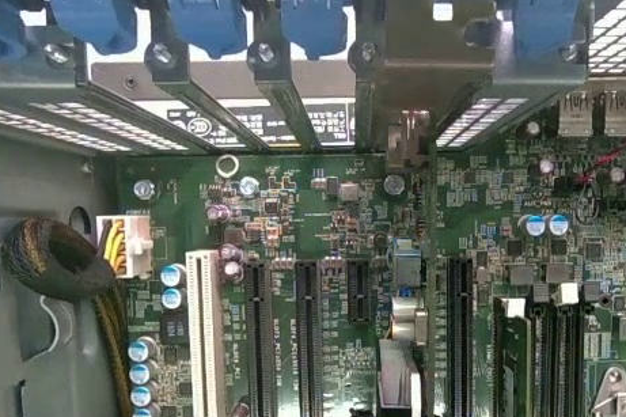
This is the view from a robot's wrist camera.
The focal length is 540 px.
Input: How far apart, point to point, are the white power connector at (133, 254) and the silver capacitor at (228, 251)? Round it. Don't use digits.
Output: Three centimetres
